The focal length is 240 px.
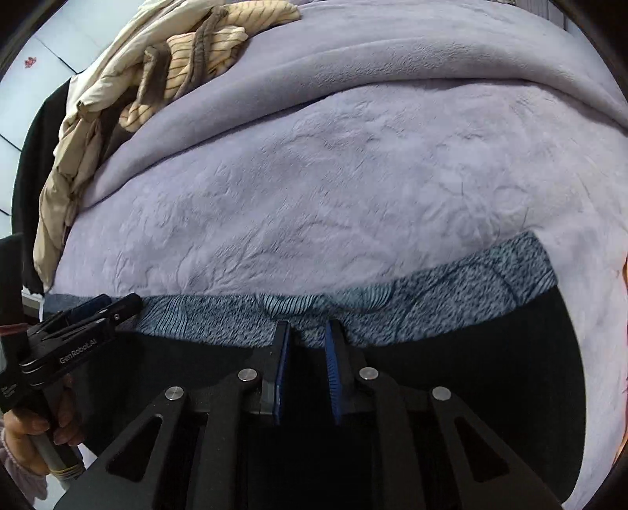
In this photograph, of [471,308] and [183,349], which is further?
[183,349]

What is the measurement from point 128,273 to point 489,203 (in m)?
0.262

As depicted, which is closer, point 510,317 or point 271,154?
point 510,317

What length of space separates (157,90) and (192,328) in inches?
14.77

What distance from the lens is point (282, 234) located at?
0.414ft

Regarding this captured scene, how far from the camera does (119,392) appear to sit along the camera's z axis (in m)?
0.131

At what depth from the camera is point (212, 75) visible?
0.858ft

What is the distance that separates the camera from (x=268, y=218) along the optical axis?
13.2 centimetres

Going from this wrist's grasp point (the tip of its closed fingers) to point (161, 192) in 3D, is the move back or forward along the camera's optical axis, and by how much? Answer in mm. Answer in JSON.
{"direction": "forward", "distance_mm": 53}

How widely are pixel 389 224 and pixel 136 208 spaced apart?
234 mm

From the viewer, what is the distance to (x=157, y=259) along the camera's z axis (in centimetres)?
16.0

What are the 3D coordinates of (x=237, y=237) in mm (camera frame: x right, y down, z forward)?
(-42, -17, 137)

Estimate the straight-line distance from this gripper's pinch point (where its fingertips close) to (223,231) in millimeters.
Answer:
80

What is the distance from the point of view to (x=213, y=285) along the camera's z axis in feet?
0.443

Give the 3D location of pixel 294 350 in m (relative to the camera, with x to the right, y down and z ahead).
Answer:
(-0.007, 0.039, 0.109)

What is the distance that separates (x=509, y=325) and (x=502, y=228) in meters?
0.045

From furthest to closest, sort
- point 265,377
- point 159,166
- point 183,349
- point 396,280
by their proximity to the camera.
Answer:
point 159,166 > point 183,349 > point 396,280 > point 265,377

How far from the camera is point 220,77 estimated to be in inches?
8.96

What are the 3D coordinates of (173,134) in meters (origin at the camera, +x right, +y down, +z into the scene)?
(-0.146, -0.143, 0.203)

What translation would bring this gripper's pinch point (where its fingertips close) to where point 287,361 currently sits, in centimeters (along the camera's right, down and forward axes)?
(-1.0, 0.1, -4.0)

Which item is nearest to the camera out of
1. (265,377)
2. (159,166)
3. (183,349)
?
(265,377)

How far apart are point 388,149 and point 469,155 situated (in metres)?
0.046

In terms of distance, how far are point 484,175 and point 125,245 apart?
11.17 inches

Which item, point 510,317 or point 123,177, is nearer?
point 510,317

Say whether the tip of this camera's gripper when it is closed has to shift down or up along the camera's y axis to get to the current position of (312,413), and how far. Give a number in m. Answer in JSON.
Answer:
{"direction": "down", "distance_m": 0.028}

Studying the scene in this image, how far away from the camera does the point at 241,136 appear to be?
0.165m

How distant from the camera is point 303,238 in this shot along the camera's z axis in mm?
121
